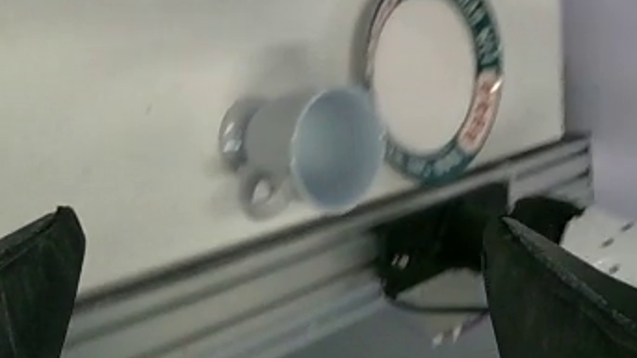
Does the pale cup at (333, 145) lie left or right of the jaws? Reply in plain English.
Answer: Right, judging by the image.
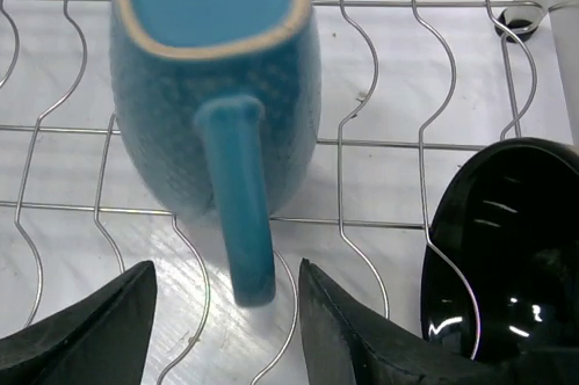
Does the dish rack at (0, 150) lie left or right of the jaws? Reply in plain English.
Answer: Left, judging by the image.
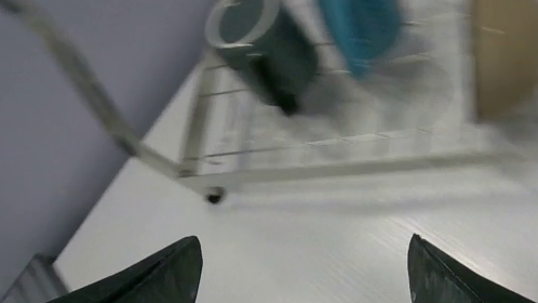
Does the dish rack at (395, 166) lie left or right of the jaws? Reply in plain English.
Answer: Right, judging by the image.
